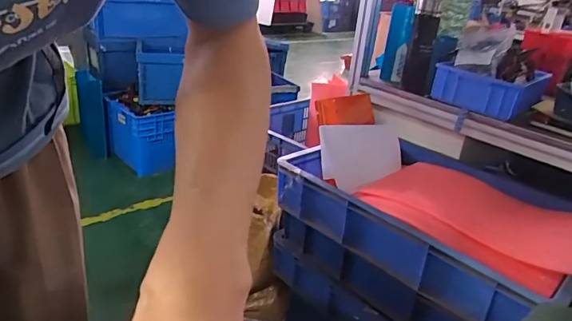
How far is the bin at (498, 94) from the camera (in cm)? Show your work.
Edges: (431, 87), (541, 97)
Real size ≈ 25.6 cm
Size in pixels = √((541 − 431)² + (97 − 87)²) = 110 px
Focal length ≈ 450 px
Depth = focal length × real size / size in pixels = 450 × 25.6 / 110 = 104.7 cm
